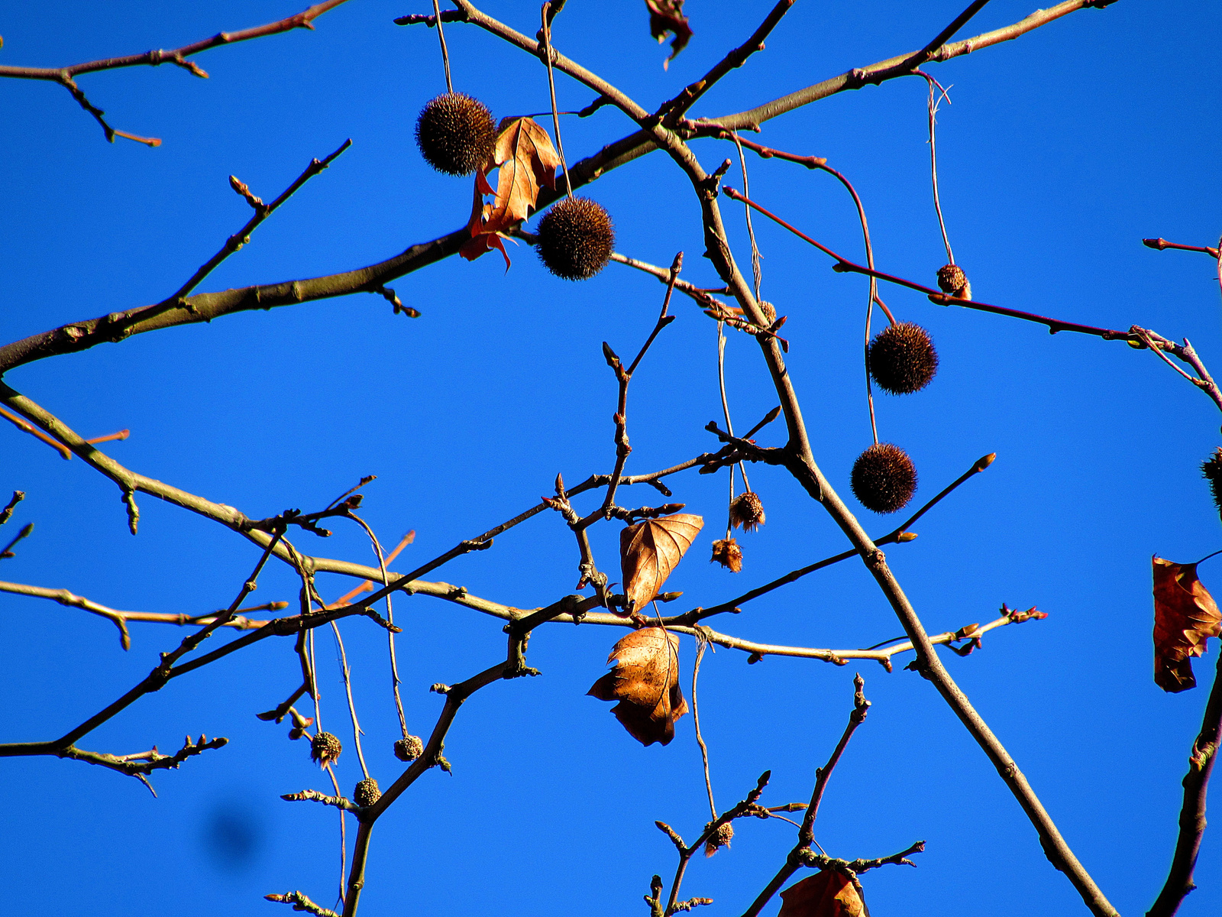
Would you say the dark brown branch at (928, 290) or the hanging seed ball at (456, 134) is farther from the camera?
The hanging seed ball
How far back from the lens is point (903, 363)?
46.6 centimeters
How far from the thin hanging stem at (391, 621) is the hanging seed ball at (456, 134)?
18.8 centimeters
